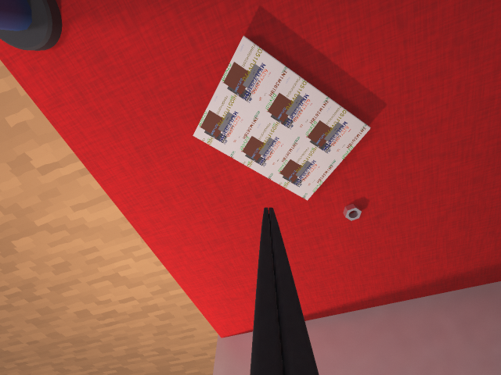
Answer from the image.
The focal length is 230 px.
### Along the approach axis, how far is the surface at x=174, y=150 ahead of the jaws in mm? A rough figure will do.
223 millimeters

### Left or right of the gripper: the nut?
right

### Robot self-check: advance 400 millimeters in gripper direction; still short of the book?
no

### how much do i slide the jaws over and up or down so they're lined up on the surface at x=349, y=2
(in mm) A rough figure will do.
right by 104 millimeters, up by 162 millimeters

### In a straight line, how far is the surface at x=304, y=43 from the fingertips in mm? A rough figure will do.
257 millimeters

